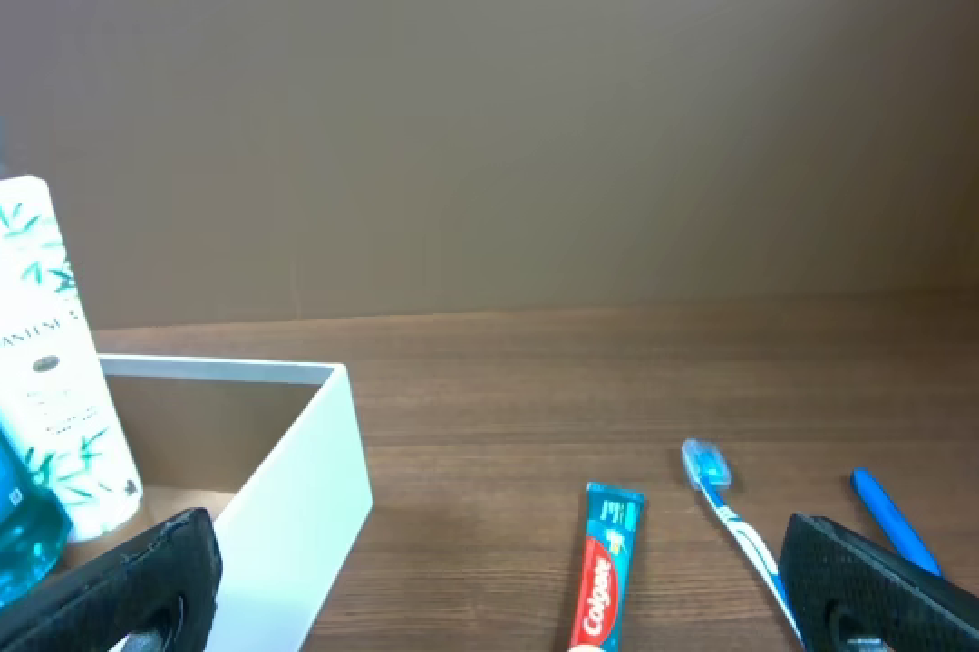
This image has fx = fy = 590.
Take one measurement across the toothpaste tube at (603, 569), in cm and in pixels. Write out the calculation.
Physical span ~ 2.3 cm
Edge pixels: (582, 567), (627, 572)
Span in pixels = sqrt((627 - 582)**2 + (572 - 567)**2) = 45 px
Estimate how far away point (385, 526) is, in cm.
35.3
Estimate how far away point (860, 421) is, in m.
0.43
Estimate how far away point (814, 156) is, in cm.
56.8
